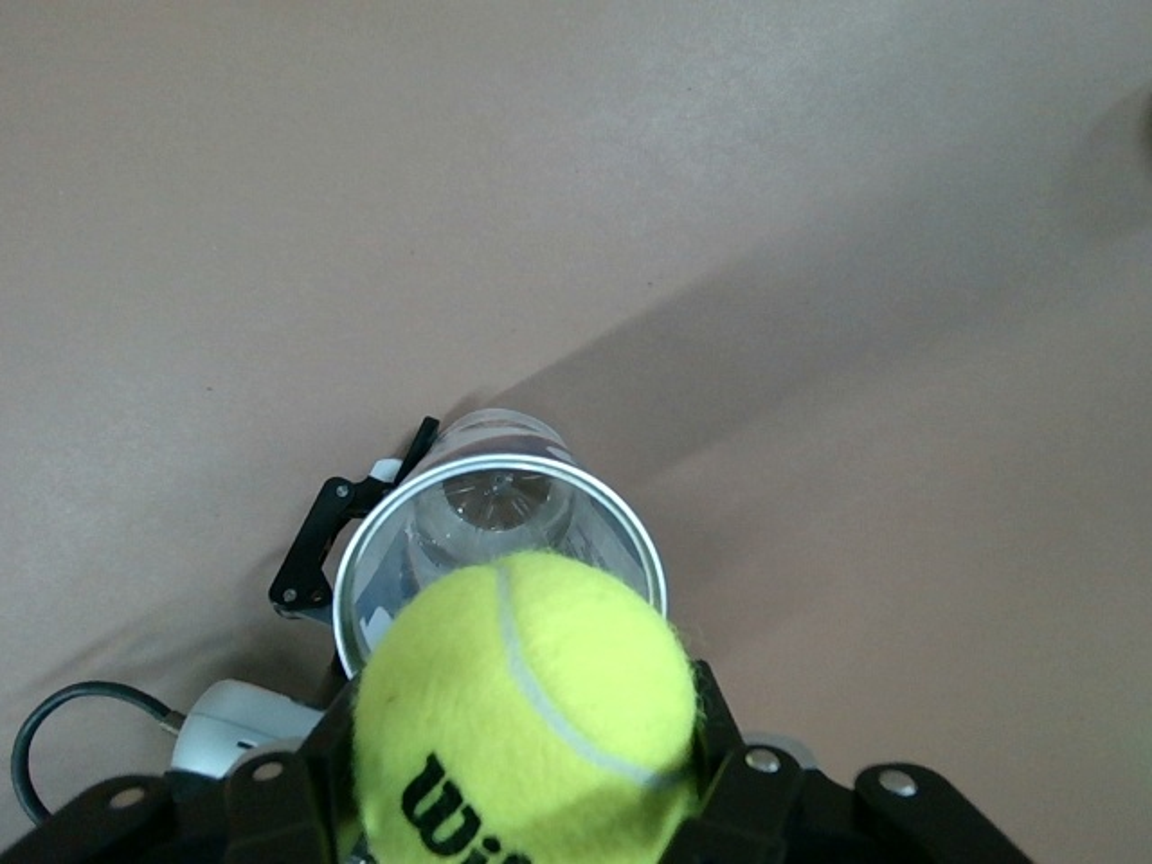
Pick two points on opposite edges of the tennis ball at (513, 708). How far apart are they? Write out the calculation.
Physical size ≈ 5.9 cm
Opposite edges: (355, 708), (695, 708)
Size in the image = 695 - 355 = 340 px
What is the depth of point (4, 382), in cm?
32.6
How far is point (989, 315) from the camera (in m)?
0.375
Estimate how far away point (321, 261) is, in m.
0.333
